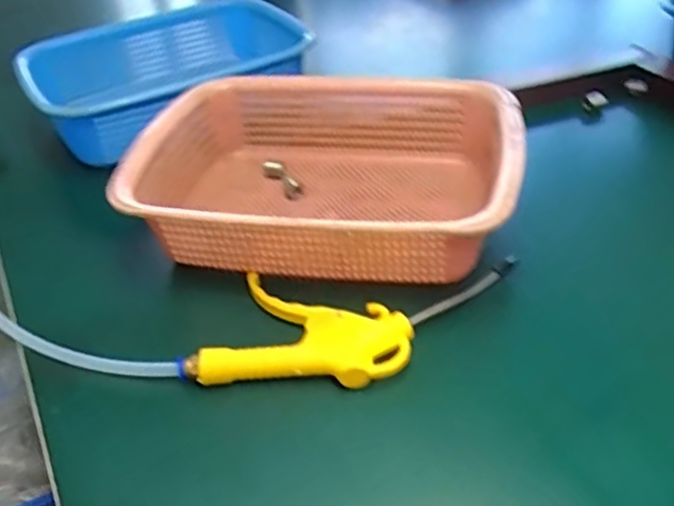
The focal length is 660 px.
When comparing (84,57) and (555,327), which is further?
(84,57)

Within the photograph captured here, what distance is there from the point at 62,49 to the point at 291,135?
31.5 centimetres

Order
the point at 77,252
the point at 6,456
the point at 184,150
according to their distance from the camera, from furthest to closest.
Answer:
the point at 6,456 > the point at 77,252 > the point at 184,150

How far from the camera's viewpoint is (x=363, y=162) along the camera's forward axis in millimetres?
624

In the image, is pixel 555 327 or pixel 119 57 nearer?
pixel 555 327

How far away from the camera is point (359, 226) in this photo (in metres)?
0.43

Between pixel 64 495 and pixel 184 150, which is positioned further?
pixel 184 150

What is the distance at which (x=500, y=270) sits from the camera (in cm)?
47.8

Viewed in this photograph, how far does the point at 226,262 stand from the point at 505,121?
0.778 ft

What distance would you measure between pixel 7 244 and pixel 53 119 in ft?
0.61

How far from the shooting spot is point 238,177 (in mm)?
617

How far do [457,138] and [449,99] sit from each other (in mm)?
35

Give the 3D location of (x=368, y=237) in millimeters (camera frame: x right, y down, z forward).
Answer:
(21, -10, 439)

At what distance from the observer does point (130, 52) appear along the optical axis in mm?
825

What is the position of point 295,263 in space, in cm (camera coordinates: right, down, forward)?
(-3.0, 0.7, 47.8)

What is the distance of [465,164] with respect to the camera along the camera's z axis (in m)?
0.59

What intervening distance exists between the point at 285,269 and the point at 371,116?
19.9 cm

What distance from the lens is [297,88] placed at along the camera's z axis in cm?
61.4

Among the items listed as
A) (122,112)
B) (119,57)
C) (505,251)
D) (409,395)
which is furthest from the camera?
(119,57)

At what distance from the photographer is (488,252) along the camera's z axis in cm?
48.5

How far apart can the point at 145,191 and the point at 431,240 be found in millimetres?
226

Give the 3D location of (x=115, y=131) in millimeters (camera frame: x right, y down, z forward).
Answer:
(-218, -120, 653)

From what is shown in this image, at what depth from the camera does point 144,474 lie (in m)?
0.42
